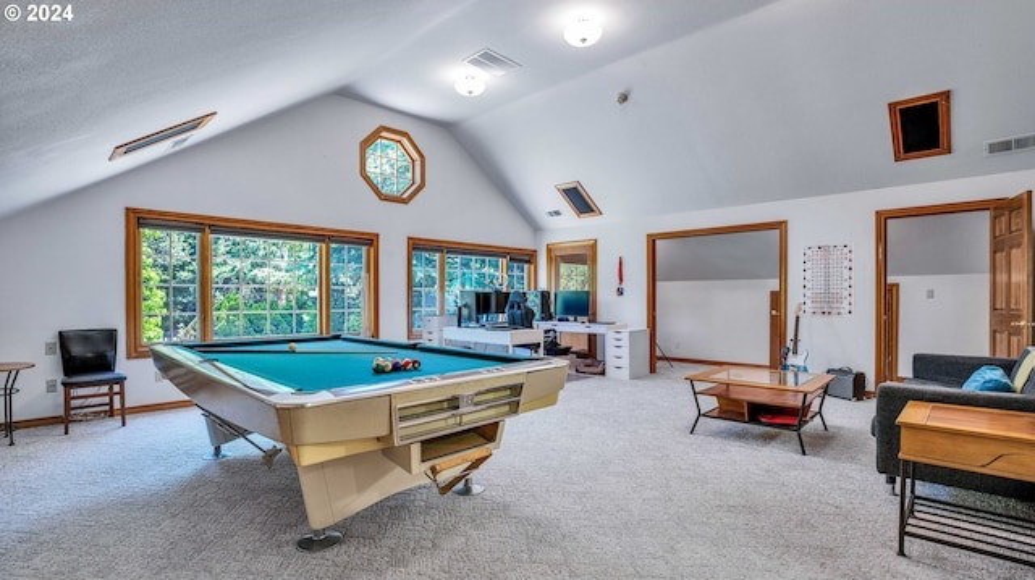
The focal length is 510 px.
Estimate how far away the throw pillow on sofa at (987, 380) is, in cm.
275.6
